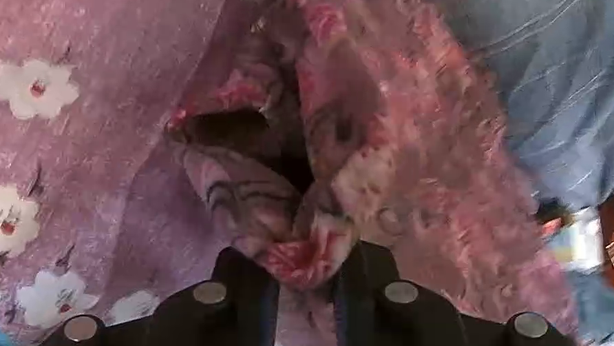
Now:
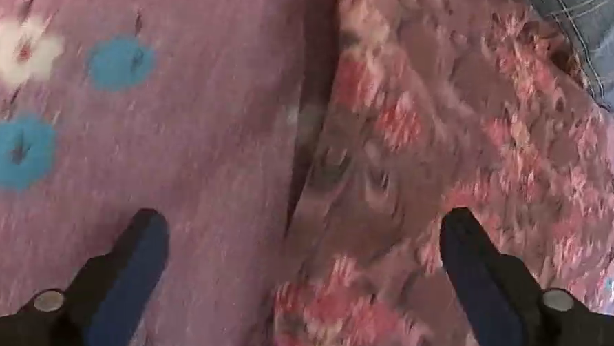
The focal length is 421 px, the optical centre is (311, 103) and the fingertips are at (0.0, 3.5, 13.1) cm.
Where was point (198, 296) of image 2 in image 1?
[124, 40]
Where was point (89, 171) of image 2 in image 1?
out of view
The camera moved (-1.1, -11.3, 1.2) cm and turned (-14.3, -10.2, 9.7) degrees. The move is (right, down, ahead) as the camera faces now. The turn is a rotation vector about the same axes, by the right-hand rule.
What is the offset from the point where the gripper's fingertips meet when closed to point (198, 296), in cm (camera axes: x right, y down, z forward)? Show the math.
Match in image 1: (124, 40)
Lens distortion: large, but it has little effect on this depth
Corrected for the turn = (124, 40) rotated by (14.3, 10.2, -9.7) degrees = (183, -39)
Shift in y = -39 − 296 = -335 px
Pixels from centre = -39 − 103 = -142 px
Depth = (focal length × move down − pixels from centre × move ahead) / shift = (421 × (-11.3) − (-142) × 1.2) / (-335) = (-4757.3 − (-170.4)) / (-335) = -4586.9 / (-335) = 13.7 cm
Right of the camera ≈ -4.1 cm
Down from the camera ≈ 7.0 cm
Offset = (right, down, depth) − fingertips = (-4.1, 7.0, 13.7) − (0.0, 3.5, 13.1) = (-4.1, 3.5, 0.6) cm
If I closed now, would that point be between the fingertips? no
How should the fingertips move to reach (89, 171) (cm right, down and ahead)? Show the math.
Match in image 1: out of view, so can't triangulate
Depth ≈ 11.7 cm
Right of the camera ≈ -6.9 cm
Down from the camera ≈ 2.1 cm
Offset = (right, down, depth) − fingertips = (-6.9, 2.1, 11.7) − (0.0, 3.5, 13.1) = (-6.9, -1.4, -1.4) cm
If I closed now, would that point be between the fingertips? no
